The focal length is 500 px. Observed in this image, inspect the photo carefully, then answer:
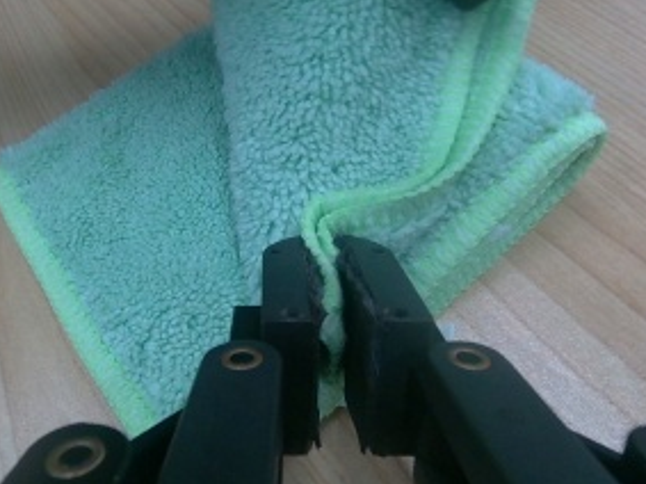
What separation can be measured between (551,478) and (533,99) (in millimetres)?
85

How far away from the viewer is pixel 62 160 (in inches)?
6.18

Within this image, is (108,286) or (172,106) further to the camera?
(172,106)

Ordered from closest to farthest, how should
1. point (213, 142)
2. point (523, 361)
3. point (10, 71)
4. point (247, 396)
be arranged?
point (247, 396) < point (523, 361) < point (213, 142) < point (10, 71)

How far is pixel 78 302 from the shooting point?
0.397ft

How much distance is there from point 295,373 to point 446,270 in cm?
3.9

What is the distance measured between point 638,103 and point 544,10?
0.151 feet

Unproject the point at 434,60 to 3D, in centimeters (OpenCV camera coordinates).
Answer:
(2.5, -4.1, 11.4)

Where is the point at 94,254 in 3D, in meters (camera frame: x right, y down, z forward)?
(-0.062, 0.003, 0.129)

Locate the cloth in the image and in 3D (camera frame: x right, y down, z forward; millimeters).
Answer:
[128,227], at (-53, -4, 132)

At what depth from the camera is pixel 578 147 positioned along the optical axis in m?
0.104

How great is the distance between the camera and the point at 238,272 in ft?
0.371

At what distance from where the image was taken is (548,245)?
0.120 m

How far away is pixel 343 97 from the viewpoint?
0.368 ft

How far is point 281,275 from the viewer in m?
0.084

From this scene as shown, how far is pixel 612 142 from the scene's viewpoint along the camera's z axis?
0.444 ft

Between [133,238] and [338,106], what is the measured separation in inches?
2.51
